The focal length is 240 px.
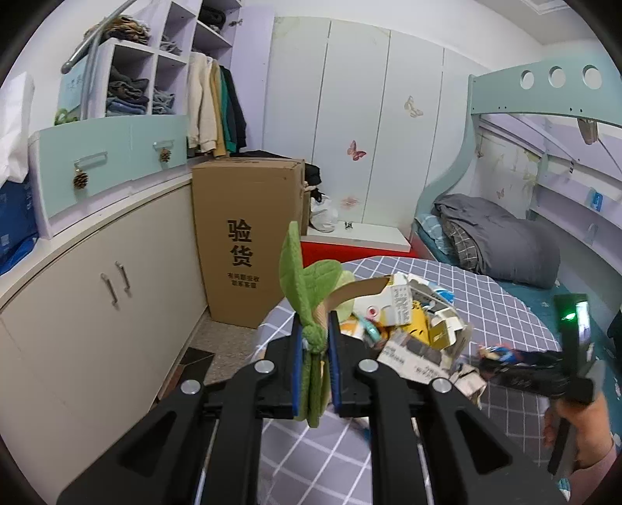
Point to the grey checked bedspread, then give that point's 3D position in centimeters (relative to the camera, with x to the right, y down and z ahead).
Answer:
(505, 303), at (41.1, 9.4, 38.0)

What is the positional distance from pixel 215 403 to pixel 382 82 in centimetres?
167.6

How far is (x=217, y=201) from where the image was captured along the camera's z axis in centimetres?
89.0

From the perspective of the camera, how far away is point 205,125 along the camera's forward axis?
89.2cm

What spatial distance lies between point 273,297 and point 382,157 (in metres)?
1.099

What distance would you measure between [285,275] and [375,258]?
41.5 cm

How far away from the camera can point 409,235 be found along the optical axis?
1652mm

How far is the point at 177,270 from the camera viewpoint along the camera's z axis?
2.870 feet

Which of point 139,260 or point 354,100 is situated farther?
point 354,100

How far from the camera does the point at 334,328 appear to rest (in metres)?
0.098

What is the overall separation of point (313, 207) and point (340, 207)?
0.961ft

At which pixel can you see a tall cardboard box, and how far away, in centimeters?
[249,237], 96.5 centimeters

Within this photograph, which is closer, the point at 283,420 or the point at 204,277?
the point at 283,420

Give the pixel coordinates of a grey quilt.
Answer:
[502,241]

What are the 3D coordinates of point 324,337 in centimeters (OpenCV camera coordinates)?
(0.5, 3.4, 10.0)

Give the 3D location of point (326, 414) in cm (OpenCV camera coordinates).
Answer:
(1.4, 15.6, 20.3)

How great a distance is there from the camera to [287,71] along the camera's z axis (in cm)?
116.5

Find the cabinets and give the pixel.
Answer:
[97,291]

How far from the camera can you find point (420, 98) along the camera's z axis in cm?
118.8

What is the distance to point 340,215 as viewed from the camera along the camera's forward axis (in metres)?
1.625

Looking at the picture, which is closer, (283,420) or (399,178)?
(283,420)
